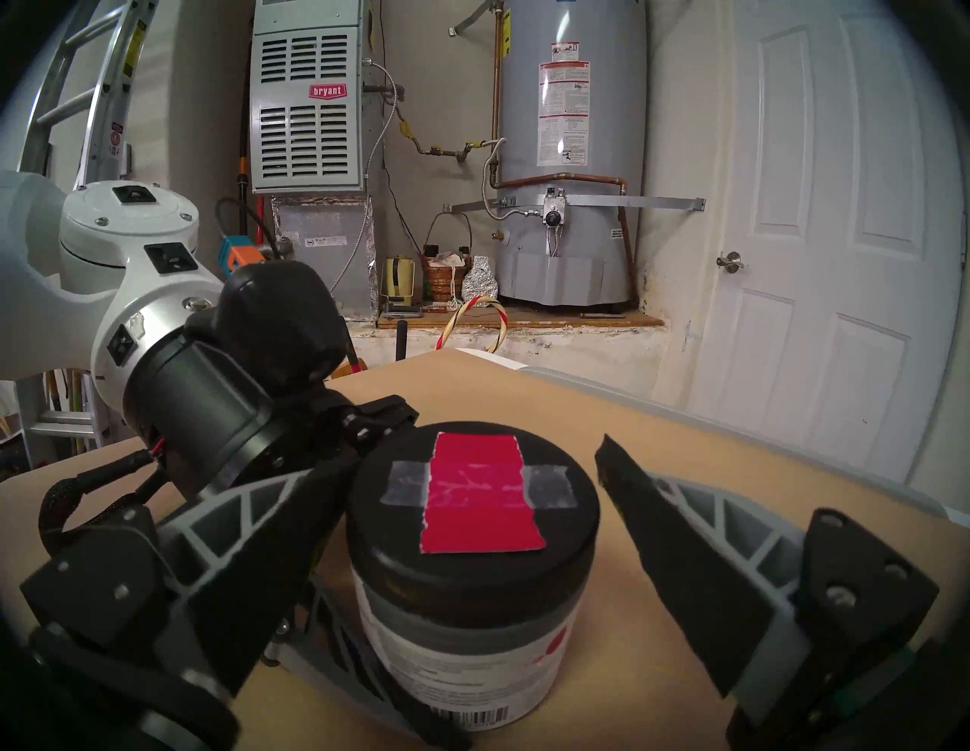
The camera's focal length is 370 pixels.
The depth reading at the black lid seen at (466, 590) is seven centimetres.
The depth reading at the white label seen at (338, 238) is one hundred thirty centimetres.
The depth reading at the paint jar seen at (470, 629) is eight centimetres.
